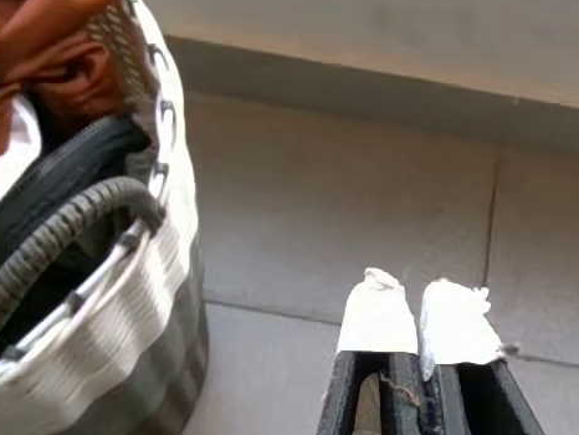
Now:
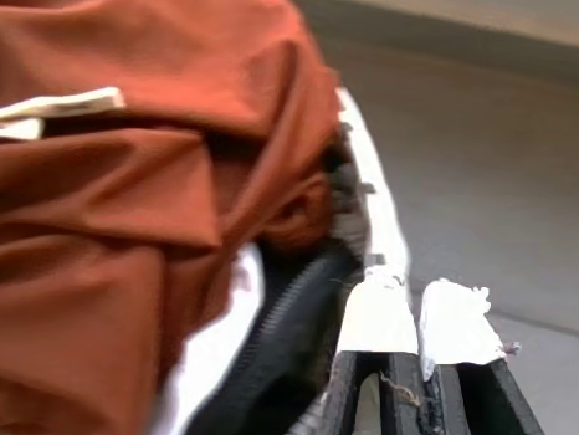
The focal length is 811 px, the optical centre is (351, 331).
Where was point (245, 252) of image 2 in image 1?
[20, 105]
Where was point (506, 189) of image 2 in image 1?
[288, 204]
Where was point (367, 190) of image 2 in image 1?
[152, 52]
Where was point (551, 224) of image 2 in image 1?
[333, 232]
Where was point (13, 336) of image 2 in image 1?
out of view
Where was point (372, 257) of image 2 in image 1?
[160, 108]
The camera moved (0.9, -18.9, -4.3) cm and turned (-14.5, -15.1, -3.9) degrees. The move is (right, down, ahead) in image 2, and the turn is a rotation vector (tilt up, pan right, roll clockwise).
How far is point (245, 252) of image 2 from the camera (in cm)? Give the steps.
In image 1: (20, 105)
Lens distortion: small
Without the rotation = (20, 105) rotated by (14.5, 15.1, 3.9) degrees = (252, -130)
Disparity in y = -130 - 252 = -382 px
Pixels from centre = -130 - 331 = -461 px
Depth = (focal length * move down - pixels from centre * move ahead) / disparity = (811 * (-18.9) - (-461) * (-4.3)) / (-382) = (-15327.9 - 1982.3) / (-382) = -17310.2 / (-382) = 45.3 cm
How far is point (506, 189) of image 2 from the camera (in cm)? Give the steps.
In image 1: (288, 204)
Lens distortion: small
Without the rotation = (288, 204) rotated by (14.5, 15.1, 3.9) degrees = (525, -22)
Disparity in y = -22 - 189 = -211 px
Pixels from centre = -22 - 331 = -353 px
Depth = (focal length * move down - pixels from centre * move ahead) / disparity = (811 * (-18.9) - (-353) * (-4.3)) / (-211) = (-15327.9 - 1517.9) / (-211) = -16845.8 / (-211) = 79.8 cm
